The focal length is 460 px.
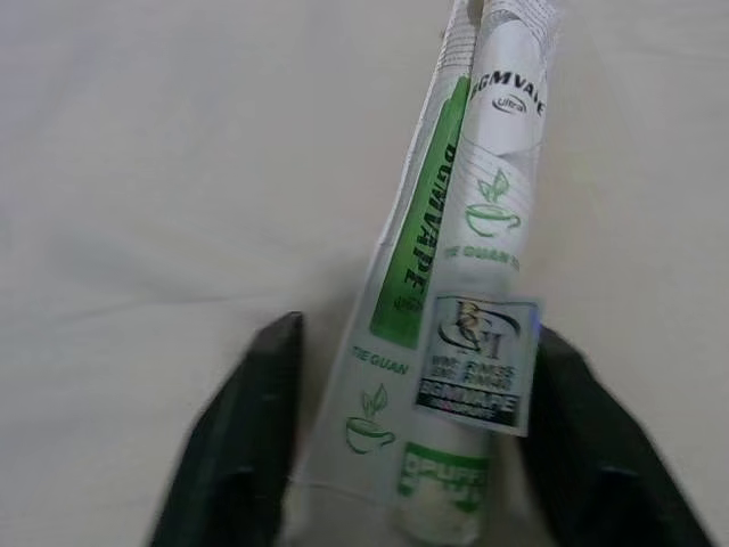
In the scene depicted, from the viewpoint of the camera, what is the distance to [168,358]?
0.354 ft

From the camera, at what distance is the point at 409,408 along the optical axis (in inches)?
3.28

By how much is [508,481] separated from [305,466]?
40 mm

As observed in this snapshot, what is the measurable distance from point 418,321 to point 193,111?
0.09 m

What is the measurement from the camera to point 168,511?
62mm

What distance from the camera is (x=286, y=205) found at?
0.12m

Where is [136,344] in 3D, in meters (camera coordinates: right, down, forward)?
(-0.054, 0.018, 0.109)

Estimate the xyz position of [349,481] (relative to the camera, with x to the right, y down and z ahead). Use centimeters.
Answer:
(-0.3, 4.2, 9.1)

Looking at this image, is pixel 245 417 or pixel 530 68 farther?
pixel 530 68

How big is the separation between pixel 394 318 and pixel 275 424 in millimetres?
36

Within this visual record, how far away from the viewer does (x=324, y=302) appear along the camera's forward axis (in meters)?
0.11

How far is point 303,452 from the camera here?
0.10 meters

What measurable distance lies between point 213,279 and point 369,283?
0.04 meters

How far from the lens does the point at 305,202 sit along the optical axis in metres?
0.12

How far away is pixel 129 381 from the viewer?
0.11 meters

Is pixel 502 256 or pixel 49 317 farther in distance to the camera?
pixel 49 317

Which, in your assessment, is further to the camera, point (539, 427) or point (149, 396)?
point (149, 396)
